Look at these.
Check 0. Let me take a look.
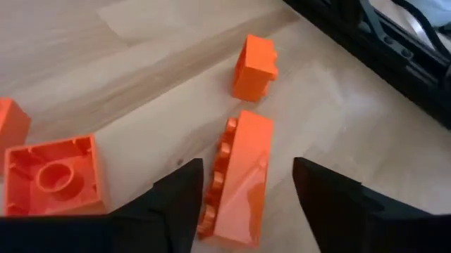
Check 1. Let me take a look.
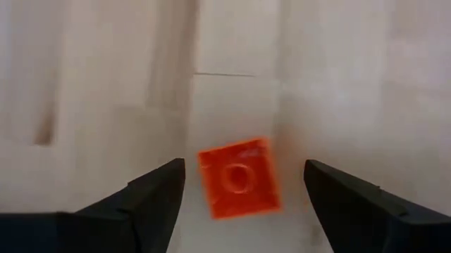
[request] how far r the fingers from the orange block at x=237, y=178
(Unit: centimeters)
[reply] 1.0
